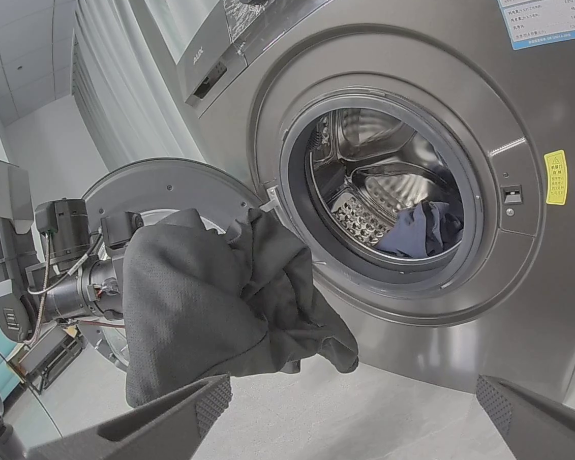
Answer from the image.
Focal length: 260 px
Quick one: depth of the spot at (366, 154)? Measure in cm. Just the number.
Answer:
63.6
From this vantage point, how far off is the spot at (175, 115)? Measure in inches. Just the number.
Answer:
52.4
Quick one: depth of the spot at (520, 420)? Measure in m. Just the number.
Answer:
0.051
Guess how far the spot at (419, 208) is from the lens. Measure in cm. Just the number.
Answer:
47.7
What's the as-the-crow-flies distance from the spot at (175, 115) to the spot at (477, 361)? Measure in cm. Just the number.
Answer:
158.4
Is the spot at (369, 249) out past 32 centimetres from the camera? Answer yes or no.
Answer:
Yes
